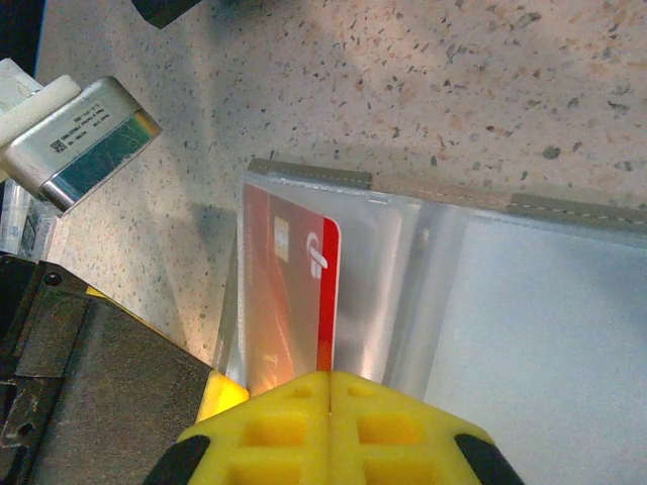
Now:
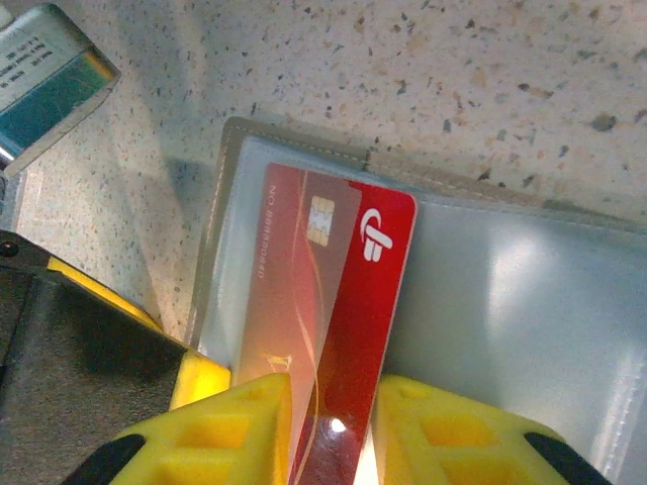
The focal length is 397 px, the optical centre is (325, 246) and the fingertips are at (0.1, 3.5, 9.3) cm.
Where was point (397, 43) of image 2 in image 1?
[390, 99]
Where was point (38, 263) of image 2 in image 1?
[81, 291]
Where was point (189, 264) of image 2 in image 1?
[214, 292]
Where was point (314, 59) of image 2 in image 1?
[323, 112]
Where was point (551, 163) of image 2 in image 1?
[515, 185]
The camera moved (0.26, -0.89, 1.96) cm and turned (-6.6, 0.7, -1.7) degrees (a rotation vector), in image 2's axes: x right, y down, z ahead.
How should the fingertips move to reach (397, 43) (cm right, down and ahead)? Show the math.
In image 1: (390, 99)
Lens distortion: small
Corrected for the turn = (390, 99) rotated by (6.6, -0.7, 1.7) degrees = (393, 47)
Shift in x = 393 - 397 = -4 px, too small to triangulate
Depth ≈ 10.2 cm
Right of the camera = (x - centre x) · depth / focal length = (397 - 325) · 10.2 / 397 = 1.8 cm
Down from the camera = (y - centre y) · depth / focal length = (43 - 246) · 10.2 / 397 = -5.2 cm
From the fingertips = (right, down, depth) - fingertips = (1.8, -5.2, 10.2) - (0.1, 3.5, 9.3) = (1.7, -8.7, 0.9) cm
Between the fingers? no
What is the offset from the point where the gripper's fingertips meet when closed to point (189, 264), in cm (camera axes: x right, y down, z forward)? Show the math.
In image 1: (214, 292)
Lens distortion: small
Corrected for the turn = (214, 292) rotated by (6.6, -0.7, 1.7) degrees = (209, 243)
Shift in y = 243 - 264 = -21 px
Pixels from centre = 243 - 246 = -3 px
Depth = (focal length · move down - pixels from centre · move ahead) / shift = (397 · (-0.89) - (-3) · 1.96) / (-21) = (-353.33 - (-5.88)) / (-21) = -347.45 / (-21) = 16.5 cm
Right of the camera = (x - centre x) · depth / focal length = (189 - 325) · 16.5 / 397 = -5.7 cm
Down from the camera = (y - centre y) · depth / focal length = (264 - 246) · 16.5 / 397 = 0.7 cm
From the fingertips = (right, down, depth) - fingertips = (-5.7, 0.7, 16.5) - (0.1, 3.5, 9.3) = (-5.8, -2.8, 7.2) cm
Between the fingers? no
